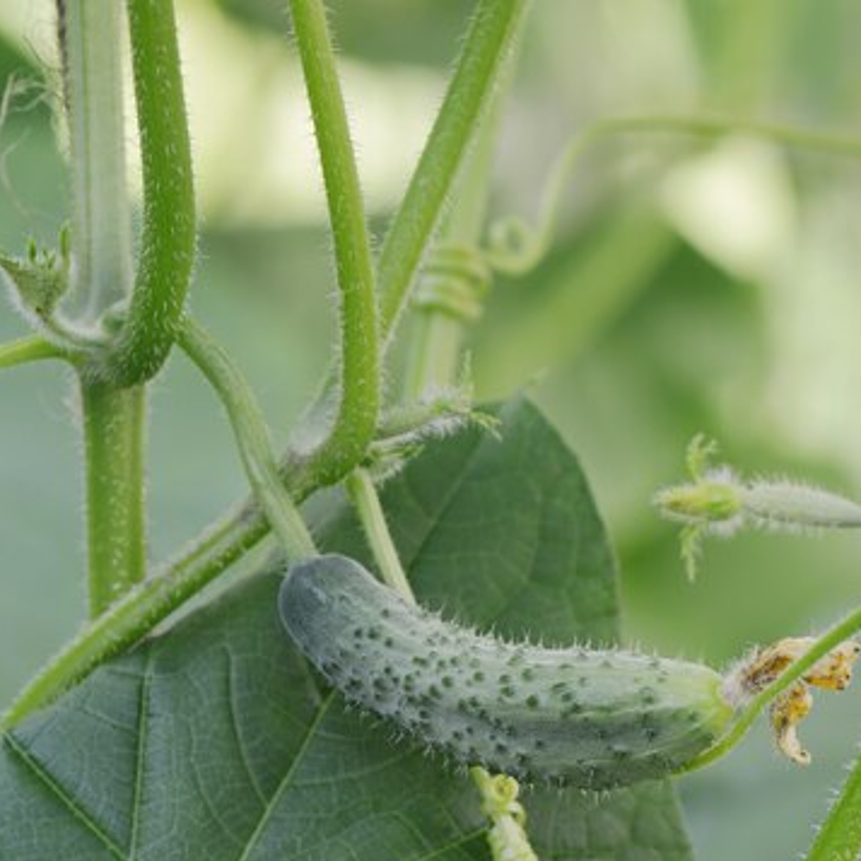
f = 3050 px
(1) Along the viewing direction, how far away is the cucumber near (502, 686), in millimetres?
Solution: 546 millimetres
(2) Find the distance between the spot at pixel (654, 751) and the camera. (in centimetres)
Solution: 54.0 centimetres
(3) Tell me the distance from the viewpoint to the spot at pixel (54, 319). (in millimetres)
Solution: 576 millimetres
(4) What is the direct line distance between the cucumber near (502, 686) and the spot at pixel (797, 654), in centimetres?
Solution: 5.4 centimetres
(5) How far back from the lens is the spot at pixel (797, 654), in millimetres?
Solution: 552 millimetres
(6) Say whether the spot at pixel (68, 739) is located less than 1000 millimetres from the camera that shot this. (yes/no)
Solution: yes
